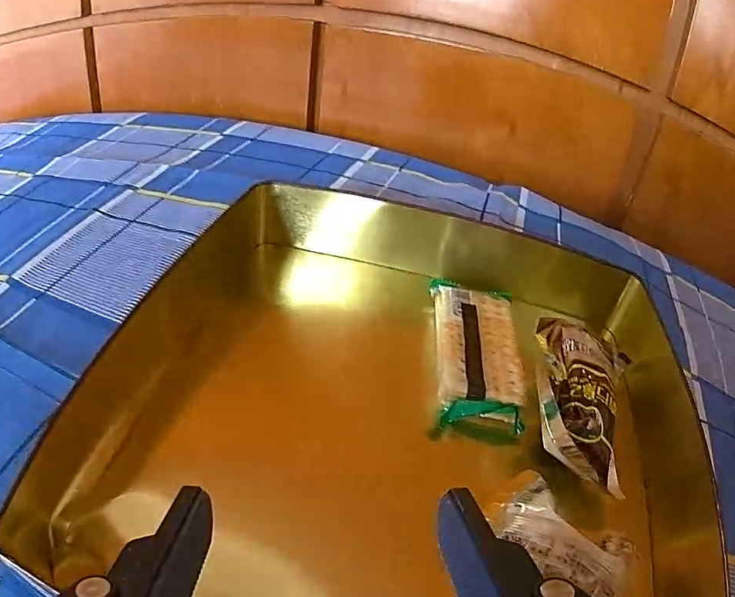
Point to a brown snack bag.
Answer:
[583, 402]

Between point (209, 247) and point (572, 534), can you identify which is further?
point (209, 247)

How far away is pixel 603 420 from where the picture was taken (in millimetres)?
211

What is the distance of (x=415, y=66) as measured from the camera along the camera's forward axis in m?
0.50

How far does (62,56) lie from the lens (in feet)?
1.96

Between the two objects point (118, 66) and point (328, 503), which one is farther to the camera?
point (118, 66)

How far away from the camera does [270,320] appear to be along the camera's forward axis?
285 mm

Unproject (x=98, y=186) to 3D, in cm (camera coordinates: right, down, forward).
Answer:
(-26.5, -12.2, 41.7)

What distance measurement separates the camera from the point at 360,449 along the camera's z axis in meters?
0.22

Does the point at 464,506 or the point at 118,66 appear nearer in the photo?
the point at 464,506

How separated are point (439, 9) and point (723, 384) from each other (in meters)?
0.46

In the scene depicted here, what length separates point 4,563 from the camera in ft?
0.46

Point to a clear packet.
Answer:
(562, 546)

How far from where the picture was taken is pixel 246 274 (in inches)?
12.44

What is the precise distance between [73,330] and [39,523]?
0.15 meters

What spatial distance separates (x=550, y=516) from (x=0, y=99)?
1072 millimetres

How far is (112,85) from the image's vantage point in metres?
0.62

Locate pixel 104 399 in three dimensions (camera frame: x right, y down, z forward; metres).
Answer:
(-0.116, 0.042, 0.185)

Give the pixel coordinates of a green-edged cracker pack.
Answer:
(475, 350)

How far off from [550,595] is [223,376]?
209mm

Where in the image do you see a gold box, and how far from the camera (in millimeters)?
[141, 418], 212 millimeters
